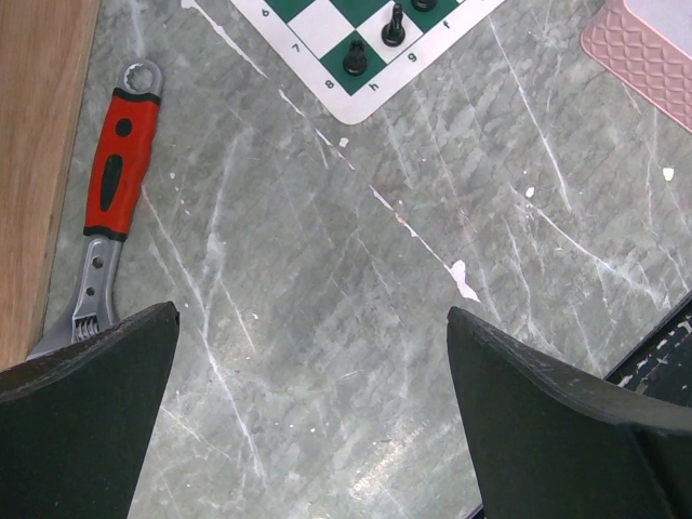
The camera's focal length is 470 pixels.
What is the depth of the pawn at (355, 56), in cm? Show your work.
Actual span ≈ 2.6 cm
Edge pixels: (355, 40), (355, 76)
Span in pixels = 76 - 40 = 36 px
Distance = focal length × actual span / span in pixels = 470 × 2.6 / 36 = 33.9 cm
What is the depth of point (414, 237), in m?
0.341
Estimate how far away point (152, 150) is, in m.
0.343
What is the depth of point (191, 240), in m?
0.339
